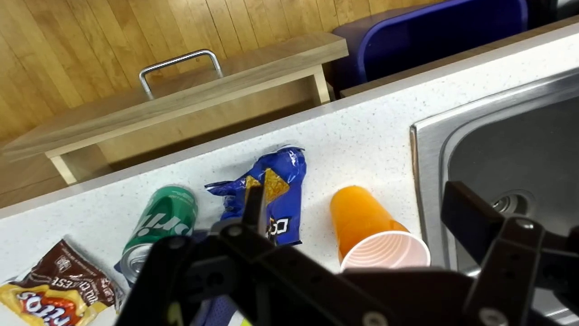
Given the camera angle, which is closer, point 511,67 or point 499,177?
point 511,67

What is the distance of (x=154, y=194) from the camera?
1.231ft

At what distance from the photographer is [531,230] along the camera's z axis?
0.112 metres

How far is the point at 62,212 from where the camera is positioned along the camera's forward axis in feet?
1.253

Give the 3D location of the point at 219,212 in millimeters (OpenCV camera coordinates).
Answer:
(-91, 62, 417)

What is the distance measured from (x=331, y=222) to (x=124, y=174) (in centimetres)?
26.7

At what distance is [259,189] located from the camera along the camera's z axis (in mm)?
151

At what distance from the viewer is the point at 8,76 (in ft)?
3.506

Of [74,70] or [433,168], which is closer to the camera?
[433,168]

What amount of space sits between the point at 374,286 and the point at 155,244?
0.071 metres

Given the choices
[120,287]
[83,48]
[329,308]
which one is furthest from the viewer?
[83,48]

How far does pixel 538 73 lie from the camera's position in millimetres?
406

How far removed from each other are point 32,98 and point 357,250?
1231 mm

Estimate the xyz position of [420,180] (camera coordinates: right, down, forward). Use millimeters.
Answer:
(173, 24, 446)

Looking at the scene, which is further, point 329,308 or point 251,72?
point 251,72

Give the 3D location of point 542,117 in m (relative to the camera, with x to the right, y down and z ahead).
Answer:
(0.341, -0.061, 0.452)

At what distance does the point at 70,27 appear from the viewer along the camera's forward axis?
1025mm

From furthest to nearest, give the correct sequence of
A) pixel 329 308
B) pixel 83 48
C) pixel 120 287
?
pixel 83 48 → pixel 120 287 → pixel 329 308

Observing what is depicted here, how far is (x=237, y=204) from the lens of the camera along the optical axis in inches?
14.18

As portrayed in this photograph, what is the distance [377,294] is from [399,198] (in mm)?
389

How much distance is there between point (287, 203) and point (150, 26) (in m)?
0.928

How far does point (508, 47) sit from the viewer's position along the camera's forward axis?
0.424 metres

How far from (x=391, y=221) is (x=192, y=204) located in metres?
0.225
